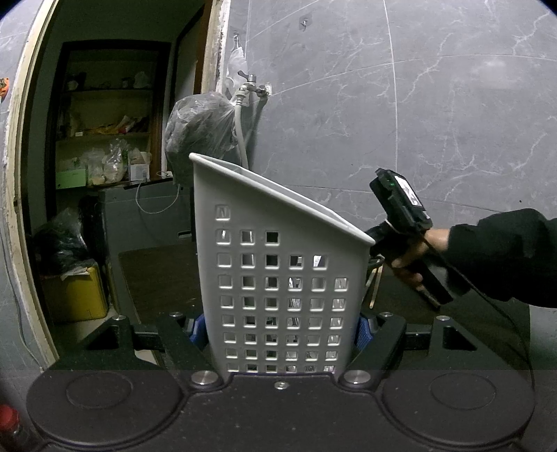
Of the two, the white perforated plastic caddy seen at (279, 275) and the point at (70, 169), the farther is the point at (70, 169).
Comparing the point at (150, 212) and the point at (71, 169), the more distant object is the point at (71, 169).
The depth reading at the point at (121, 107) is 1.52 metres.
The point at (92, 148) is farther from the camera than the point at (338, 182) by 0.87 metres.
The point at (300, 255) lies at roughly 0.10 metres from the camera.
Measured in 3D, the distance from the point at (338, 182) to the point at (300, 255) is 0.54 metres.
